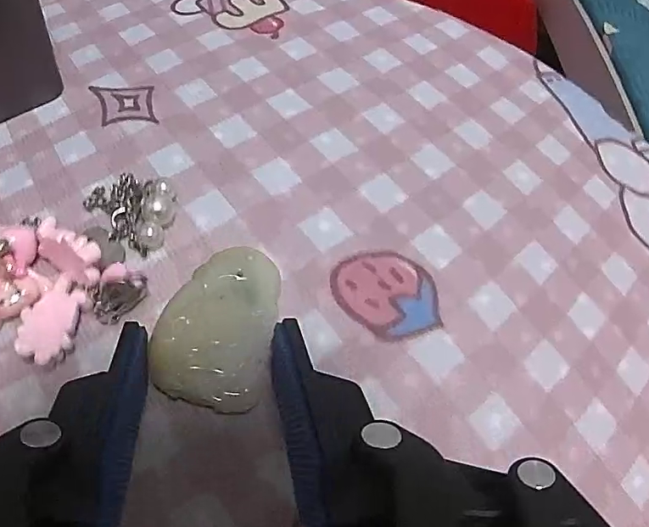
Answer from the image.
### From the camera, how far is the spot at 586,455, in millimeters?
127

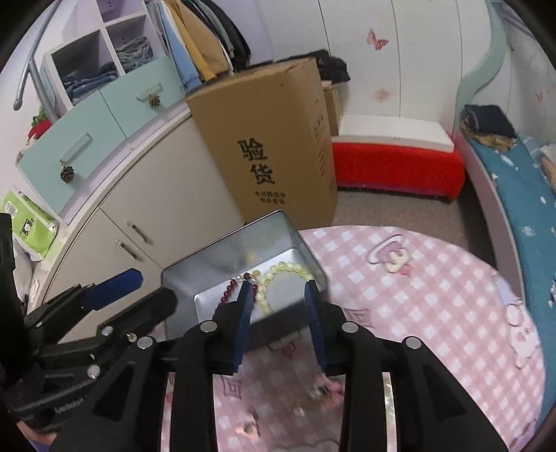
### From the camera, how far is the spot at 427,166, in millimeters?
873

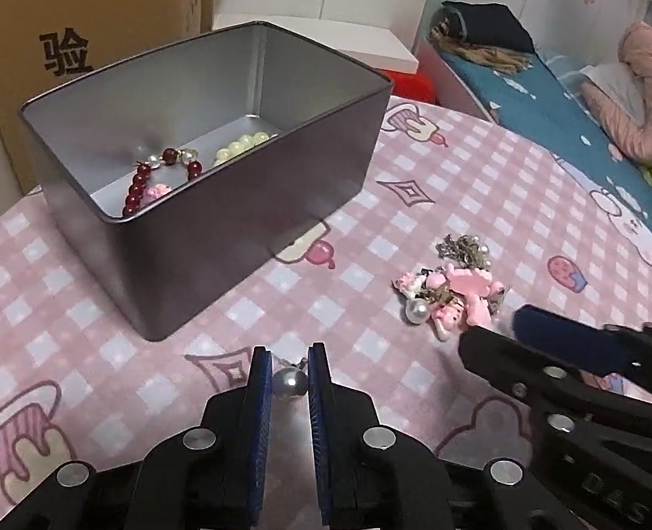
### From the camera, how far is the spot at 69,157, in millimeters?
157

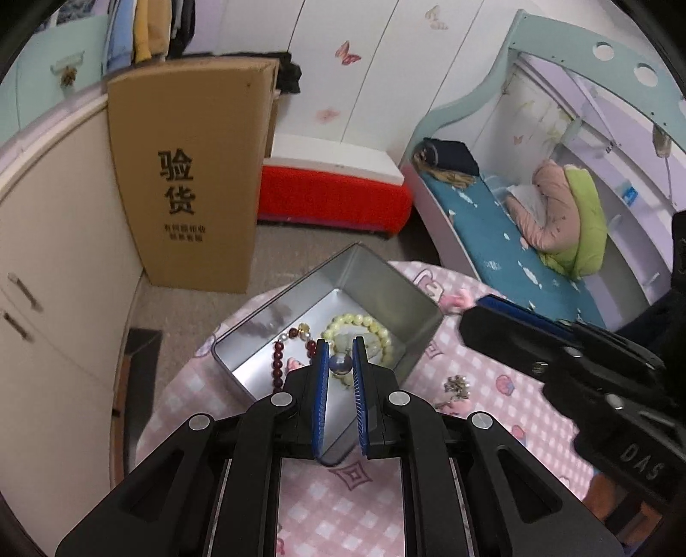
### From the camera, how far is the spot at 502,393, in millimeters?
237

